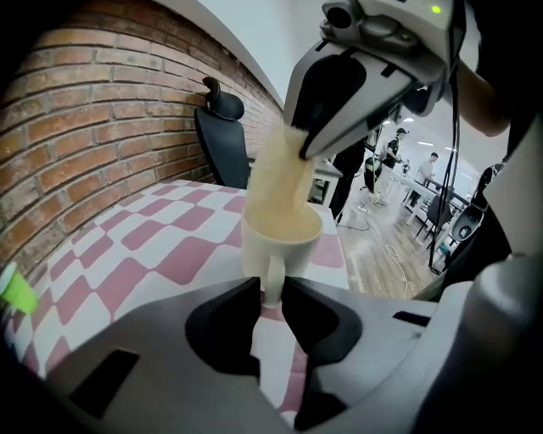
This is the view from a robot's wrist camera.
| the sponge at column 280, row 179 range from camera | 4.2 inches. |
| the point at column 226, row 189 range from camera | 15.5 inches. |
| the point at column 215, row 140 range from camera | 17.5 inches. |
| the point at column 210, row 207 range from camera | 11.7 inches. |
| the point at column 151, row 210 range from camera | 10.1 inches. |
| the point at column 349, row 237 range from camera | 59.2 inches. |
